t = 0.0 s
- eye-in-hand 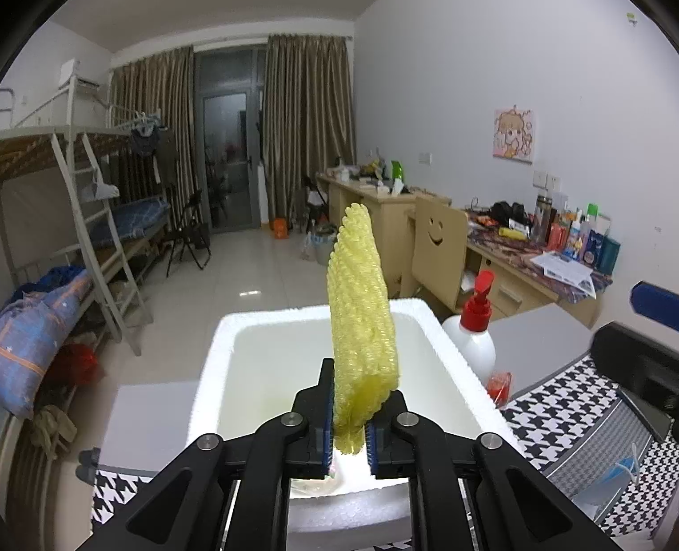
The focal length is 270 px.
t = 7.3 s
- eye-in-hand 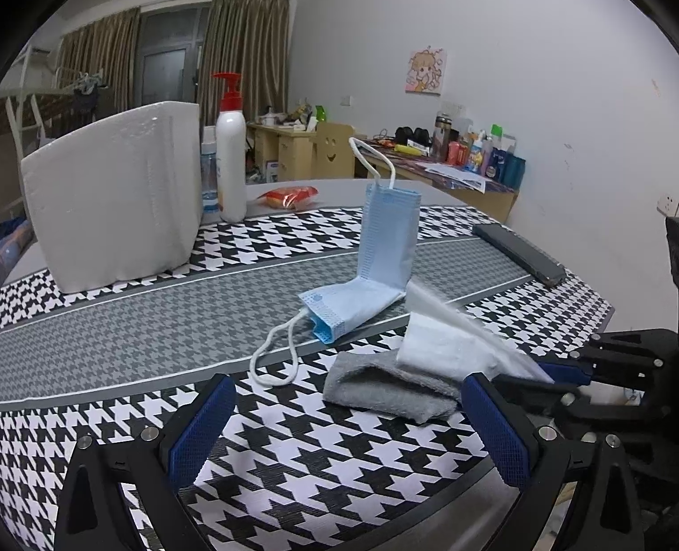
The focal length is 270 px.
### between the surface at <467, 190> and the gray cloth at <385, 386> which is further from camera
Farther: the surface at <467, 190>

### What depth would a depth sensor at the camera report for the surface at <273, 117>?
Its depth is about 234.6 cm.

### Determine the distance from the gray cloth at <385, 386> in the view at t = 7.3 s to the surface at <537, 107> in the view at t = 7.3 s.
Looks like 126.4 cm.

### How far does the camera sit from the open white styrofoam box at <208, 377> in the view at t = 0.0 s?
About 15.5 cm from the camera.

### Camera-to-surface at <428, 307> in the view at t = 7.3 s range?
The depth is 14.9 cm.

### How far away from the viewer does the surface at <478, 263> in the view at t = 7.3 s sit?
I'd estimate 31.3 cm.

